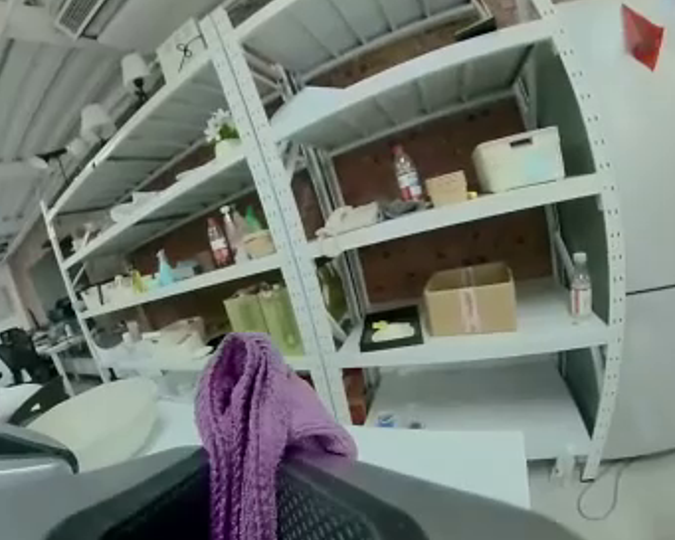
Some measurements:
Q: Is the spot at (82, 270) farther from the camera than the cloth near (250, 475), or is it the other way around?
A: the spot at (82, 270)
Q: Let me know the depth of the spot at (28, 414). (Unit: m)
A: approximately 1.083 m
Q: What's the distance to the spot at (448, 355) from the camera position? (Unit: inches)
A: approximately 38.7 in
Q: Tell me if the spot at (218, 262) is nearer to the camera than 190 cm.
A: yes
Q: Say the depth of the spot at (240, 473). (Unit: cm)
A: approximately 7.9 cm
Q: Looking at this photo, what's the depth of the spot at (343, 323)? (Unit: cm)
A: approximately 149.0 cm
